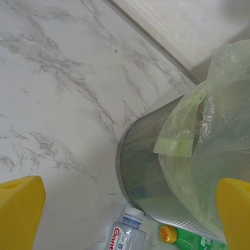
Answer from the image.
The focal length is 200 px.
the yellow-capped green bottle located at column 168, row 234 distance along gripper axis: 14.3 cm
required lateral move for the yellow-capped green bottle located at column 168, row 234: right
